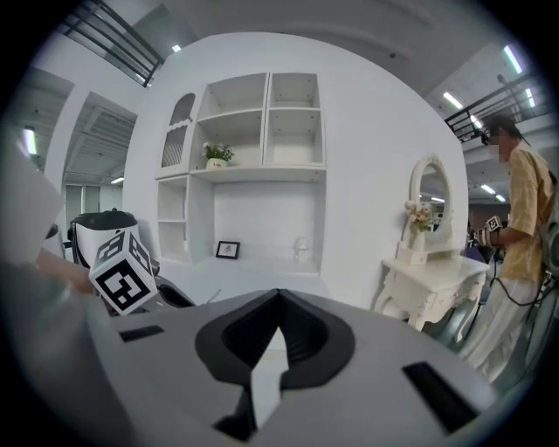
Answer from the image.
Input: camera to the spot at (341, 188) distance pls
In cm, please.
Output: Around 77.8 cm
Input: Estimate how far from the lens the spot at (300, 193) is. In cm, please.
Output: Around 79.7 cm
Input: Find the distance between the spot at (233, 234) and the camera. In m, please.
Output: Around 0.850 m
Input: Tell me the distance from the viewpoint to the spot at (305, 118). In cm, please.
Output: Around 58.4 cm
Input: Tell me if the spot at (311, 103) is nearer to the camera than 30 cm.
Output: Nope
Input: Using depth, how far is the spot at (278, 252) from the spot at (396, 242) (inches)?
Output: Around 34.5 in
